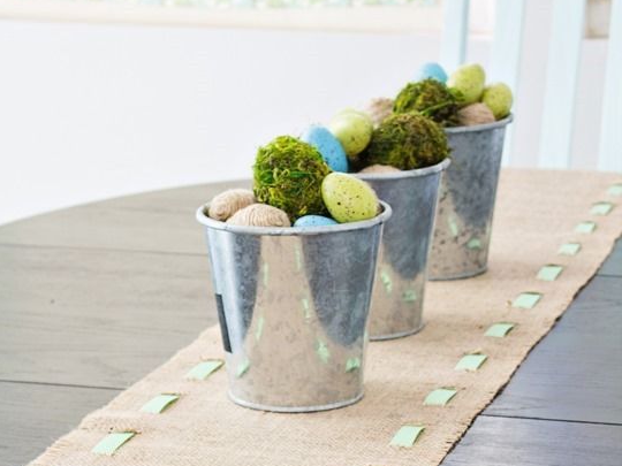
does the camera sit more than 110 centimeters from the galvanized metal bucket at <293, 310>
yes

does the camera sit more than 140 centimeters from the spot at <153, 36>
yes

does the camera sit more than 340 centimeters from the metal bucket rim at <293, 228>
no

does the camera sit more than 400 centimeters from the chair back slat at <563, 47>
no

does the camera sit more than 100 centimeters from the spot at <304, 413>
yes

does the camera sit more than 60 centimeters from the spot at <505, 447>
yes

